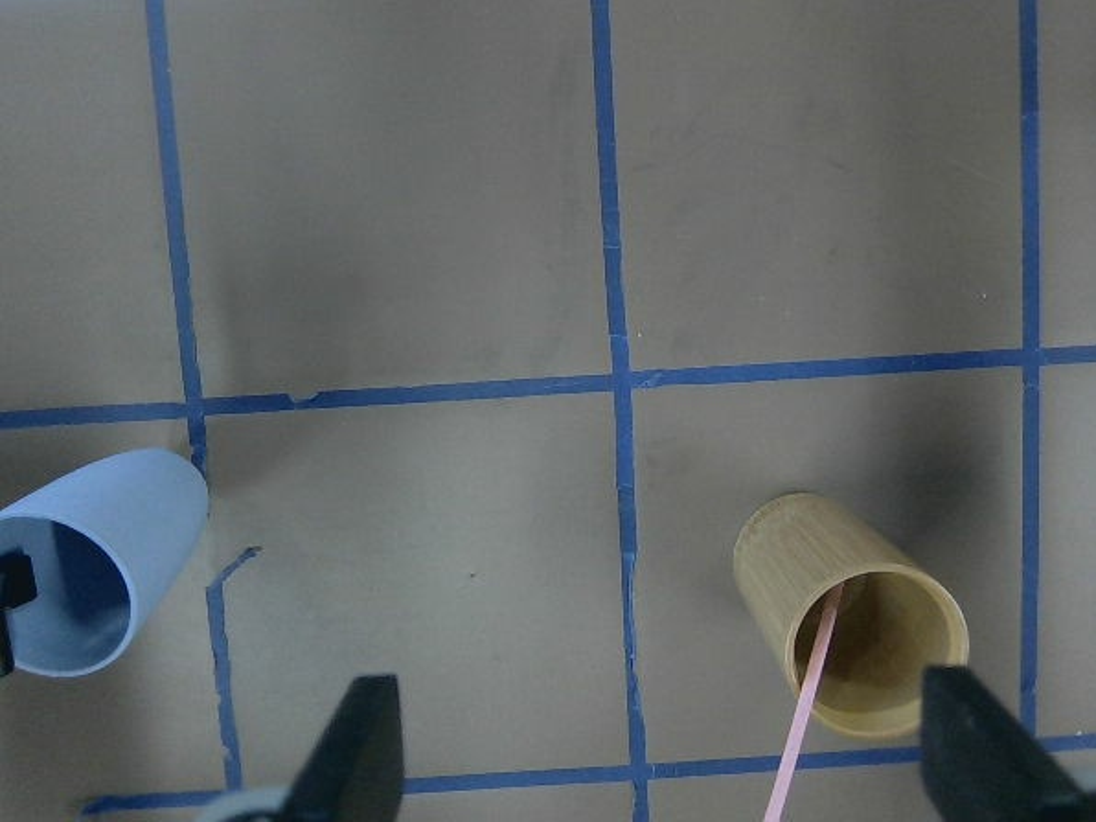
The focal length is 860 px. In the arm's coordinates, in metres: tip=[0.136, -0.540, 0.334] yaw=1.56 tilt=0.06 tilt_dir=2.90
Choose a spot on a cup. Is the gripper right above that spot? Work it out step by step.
Cup: at (107, 532)
Where the gripper would land: (607, 452)
Error right in the picture ≈ -0.220 m
Error up in the picture ≈ -0.012 m
Picture right, in the arm's axes = (cos(yaw), sin(yaw)) = (cos(1.56), sin(1.56)) = (0.011, 1.000)
Picture up, in the arm's axes = (-sin(yaw), cos(yaw)) = (-1.000, 0.011)
Move = error right × picture right + error up × picture up = -0.220 × (0.011, 1.000) + (-0.012) × (-1.000, 0.011) = (0.010, -0.220) m
New position = tip + move = (0.136, -0.540) + (0.010, -0.220) = (0.146, -0.760) m
Distance to move = √(0.010² + (-0.220)²) = 0.220 m
Lined up (within 0.02 m)? 0.220 ≥ 0.02, so no
